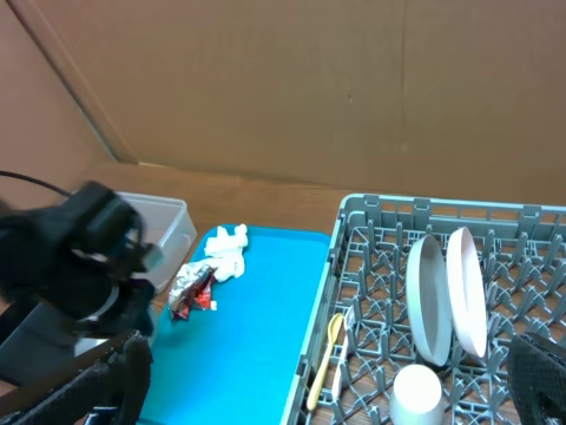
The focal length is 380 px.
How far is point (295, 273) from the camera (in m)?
0.759
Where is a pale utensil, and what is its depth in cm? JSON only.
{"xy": [335, 324], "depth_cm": 63.3}
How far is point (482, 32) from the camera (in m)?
0.572
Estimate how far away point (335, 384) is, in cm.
56.3
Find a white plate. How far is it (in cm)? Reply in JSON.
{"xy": [438, 329], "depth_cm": 56.5}
